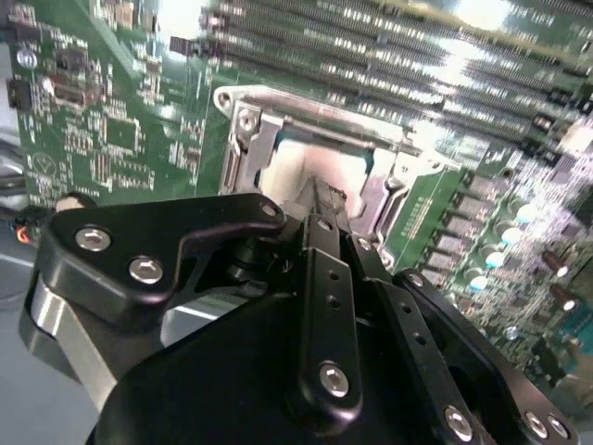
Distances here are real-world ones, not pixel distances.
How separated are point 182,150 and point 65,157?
0.062 m

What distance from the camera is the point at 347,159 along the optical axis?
0.157 m

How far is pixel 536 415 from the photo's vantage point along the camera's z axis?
83 millimetres

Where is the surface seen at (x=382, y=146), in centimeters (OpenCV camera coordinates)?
(3.7, -3.1, 15.7)

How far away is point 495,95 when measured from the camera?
0.144 metres

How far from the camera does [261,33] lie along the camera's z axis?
142 millimetres

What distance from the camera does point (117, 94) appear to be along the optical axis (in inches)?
6.42

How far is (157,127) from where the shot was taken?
16.8 cm

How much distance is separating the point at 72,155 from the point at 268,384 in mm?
167

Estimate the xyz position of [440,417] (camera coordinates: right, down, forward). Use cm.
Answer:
(2.6, 3.6, 6.6)

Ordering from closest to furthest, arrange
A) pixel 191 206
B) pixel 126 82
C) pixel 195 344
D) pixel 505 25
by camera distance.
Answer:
pixel 195 344 < pixel 191 206 < pixel 505 25 < pixel 126 82

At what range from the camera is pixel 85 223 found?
0.075 meters

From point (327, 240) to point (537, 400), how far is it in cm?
6.8

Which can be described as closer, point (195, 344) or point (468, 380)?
point (195, 344)

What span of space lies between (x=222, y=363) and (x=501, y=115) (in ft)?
0.469

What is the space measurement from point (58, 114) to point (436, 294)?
0.182 meters

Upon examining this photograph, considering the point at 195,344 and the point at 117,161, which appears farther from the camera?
the point at 117,161

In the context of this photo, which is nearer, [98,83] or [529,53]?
[529,53]

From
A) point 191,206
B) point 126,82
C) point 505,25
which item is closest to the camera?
point 191,206

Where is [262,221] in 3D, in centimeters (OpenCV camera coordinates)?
(-1.0, 0.0, 11.0)

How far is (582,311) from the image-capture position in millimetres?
187

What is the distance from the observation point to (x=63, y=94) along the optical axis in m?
0.153
